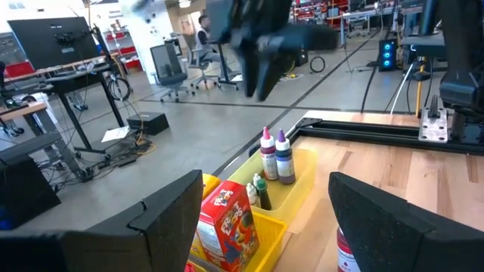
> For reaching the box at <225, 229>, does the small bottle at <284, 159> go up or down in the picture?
Down
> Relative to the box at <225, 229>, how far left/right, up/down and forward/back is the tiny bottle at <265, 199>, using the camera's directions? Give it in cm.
6.1 cm right / 0.4 cm up / 13.6 cm forward
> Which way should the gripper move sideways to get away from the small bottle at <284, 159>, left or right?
Left
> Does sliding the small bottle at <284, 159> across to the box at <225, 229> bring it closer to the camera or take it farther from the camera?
Closer
